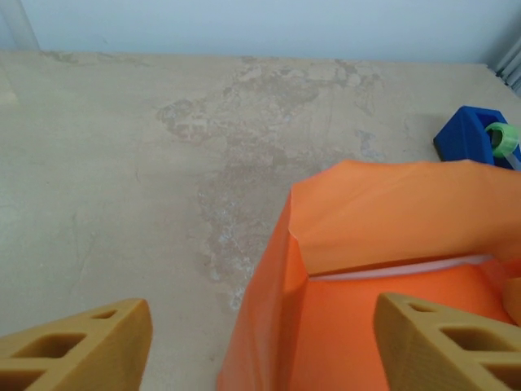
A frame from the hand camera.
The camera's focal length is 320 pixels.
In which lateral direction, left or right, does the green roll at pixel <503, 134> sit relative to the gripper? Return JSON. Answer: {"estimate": "right"}
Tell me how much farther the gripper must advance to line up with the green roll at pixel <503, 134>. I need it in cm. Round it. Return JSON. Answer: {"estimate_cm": 31}
